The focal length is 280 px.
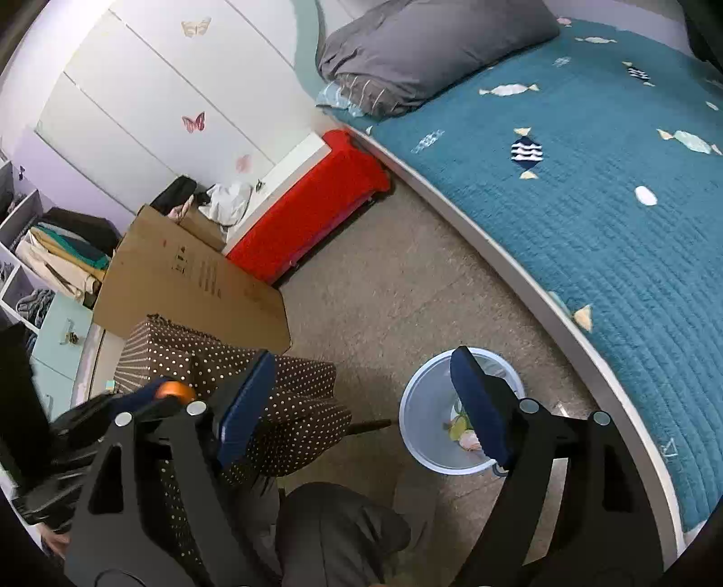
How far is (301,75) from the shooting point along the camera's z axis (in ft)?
3.418

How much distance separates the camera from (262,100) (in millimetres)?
1085

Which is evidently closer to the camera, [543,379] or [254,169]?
[543,379]

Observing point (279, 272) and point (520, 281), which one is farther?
point (279, 272)

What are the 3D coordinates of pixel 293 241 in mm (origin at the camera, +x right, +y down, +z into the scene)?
(-316, -175, 1257)

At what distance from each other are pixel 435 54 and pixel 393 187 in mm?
747

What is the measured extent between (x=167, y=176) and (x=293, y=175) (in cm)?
73.2

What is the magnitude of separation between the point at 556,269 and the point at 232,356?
18.25 inches

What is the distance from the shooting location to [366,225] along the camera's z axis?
1.278m

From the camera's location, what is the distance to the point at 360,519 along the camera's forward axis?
0.277 meters

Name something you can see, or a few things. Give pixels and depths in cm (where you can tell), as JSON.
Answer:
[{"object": "teal cover", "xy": [588, 180], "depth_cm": 32.3}, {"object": "cardboard box", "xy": [181, 280], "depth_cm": 83.5}, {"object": "orange cap", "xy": [174, 392]}, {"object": "trash bin", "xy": [420, 406], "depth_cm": 56.3}, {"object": "red bench", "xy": [312, 212], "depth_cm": 119.5}, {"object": "brown dotted cloth", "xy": [217, 356], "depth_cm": 32.0}]

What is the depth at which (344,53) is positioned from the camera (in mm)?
750

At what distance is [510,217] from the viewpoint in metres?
0.392

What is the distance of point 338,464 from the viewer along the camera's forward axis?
0.781 m

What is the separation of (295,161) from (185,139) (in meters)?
0.607

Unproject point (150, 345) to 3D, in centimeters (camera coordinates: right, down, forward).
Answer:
(-27.1, 8.4, 27.4)

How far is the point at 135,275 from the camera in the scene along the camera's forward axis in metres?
0.706

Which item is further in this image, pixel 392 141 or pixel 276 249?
pixel 276 249
